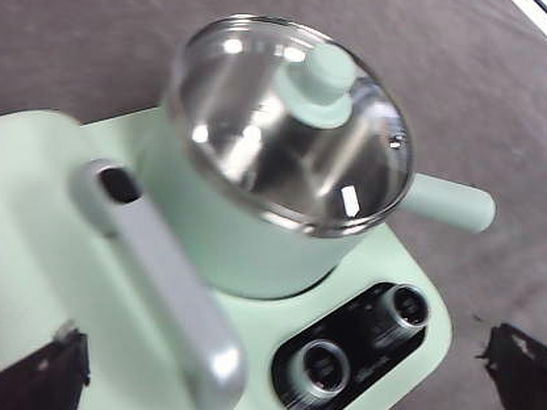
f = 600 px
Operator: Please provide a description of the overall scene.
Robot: A mint-green cooking appliance with a black control panel and two dials rests on a dark grey surface. A matching pot with a transparent lid and a side handle sits on it, and a mint-green section with a long pale handle is on the left. Dark gripper tips are visible at the lower edges of the view.
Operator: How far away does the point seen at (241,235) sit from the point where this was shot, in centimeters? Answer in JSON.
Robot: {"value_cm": 32.0}
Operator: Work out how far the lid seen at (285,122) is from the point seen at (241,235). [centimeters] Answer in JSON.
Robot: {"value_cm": 6.8}
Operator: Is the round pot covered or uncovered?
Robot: Covered with a lid
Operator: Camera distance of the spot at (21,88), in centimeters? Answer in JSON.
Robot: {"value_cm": 46.4}
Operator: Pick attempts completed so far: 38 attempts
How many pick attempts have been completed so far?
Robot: A total of 38 pick attempts have been completed so far.
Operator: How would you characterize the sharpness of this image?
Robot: Somewhat blurry
